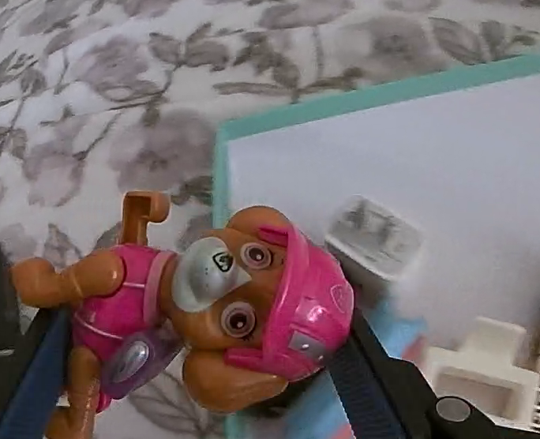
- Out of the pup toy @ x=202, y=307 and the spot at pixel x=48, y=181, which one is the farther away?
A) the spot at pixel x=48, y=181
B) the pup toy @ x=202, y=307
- A) the spot at pixel x=48, y=181
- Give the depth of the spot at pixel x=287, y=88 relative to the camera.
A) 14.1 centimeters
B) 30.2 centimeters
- B) 30.2 centimeters
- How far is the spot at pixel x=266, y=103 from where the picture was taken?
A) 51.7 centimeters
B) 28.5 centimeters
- B) 28.5 centimeters
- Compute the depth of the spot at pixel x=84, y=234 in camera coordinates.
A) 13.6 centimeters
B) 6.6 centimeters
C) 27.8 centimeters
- C) 27.8 centimeters
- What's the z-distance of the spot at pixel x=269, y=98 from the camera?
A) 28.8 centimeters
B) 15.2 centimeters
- A) 28.8 centimeters
